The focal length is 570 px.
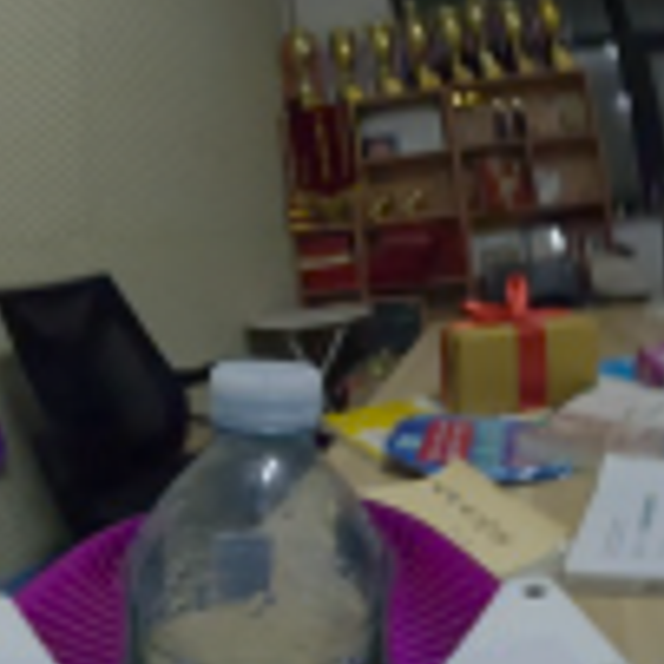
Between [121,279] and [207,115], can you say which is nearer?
[121,279]

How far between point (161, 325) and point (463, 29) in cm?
246.2

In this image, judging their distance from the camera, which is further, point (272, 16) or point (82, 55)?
point (272, 16)

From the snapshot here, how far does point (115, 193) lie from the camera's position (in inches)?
79.46

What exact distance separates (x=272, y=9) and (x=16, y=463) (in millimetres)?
3110

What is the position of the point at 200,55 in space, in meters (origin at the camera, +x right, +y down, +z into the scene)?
(-0.625, -1.361, 2.551)

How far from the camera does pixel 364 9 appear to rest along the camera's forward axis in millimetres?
3371

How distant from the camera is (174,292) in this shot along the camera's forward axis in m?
2.377

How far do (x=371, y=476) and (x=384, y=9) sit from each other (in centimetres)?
352.8

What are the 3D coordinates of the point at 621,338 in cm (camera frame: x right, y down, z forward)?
(59.6, 2.4, 107.2)

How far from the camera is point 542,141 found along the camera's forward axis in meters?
3.069

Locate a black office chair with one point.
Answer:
[95,384]

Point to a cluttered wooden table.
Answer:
(654,627)

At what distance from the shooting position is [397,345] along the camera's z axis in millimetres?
2804

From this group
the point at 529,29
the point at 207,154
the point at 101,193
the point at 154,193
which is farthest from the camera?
the point at 529,29

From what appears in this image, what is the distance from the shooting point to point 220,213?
2.723 m

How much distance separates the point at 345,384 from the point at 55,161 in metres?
1.620

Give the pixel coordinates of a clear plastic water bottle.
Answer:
(253, 594)

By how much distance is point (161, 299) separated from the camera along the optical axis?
229.9 cm

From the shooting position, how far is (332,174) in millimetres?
3383
